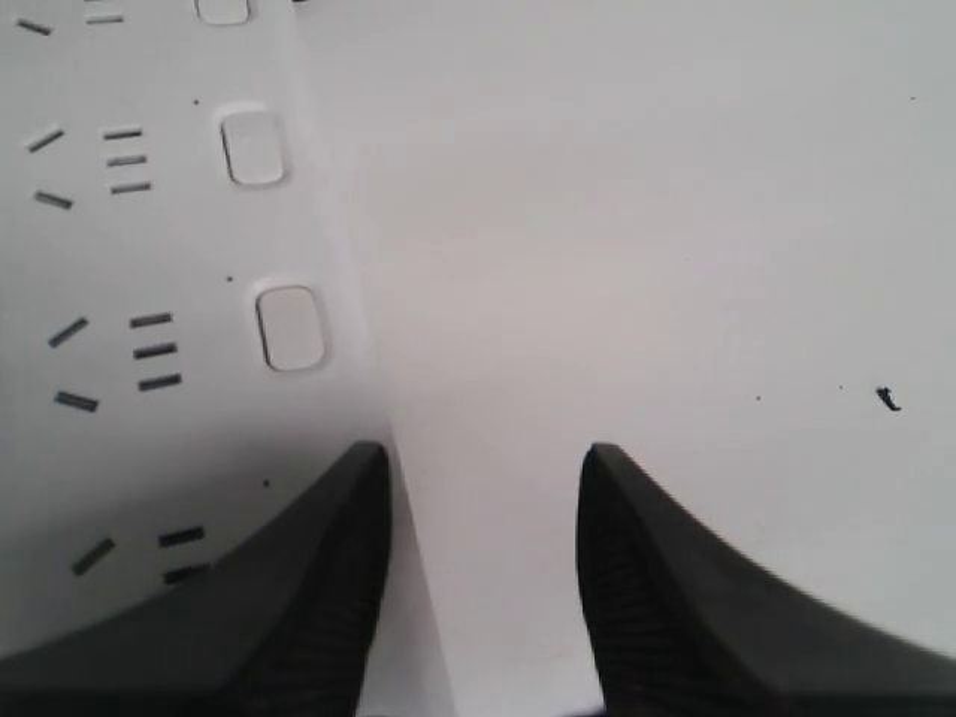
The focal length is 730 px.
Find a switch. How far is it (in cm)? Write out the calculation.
Position in the image: (290, 324)
Endpoints: (284, 289), (298, 370)
Apparent size = √((298 − 284)² + (370 − 289)²) = 82 px
Actual size ≈ 1.8 cm
Distance = focal length × actual size / apparent size = 730 × 1.8 / 82 = 16.0 cm
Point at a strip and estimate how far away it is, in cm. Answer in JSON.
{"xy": [81, 321], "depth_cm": 14.3}
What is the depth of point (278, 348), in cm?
14.9
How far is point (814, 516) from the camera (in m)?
0.194
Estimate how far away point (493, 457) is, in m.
0.181
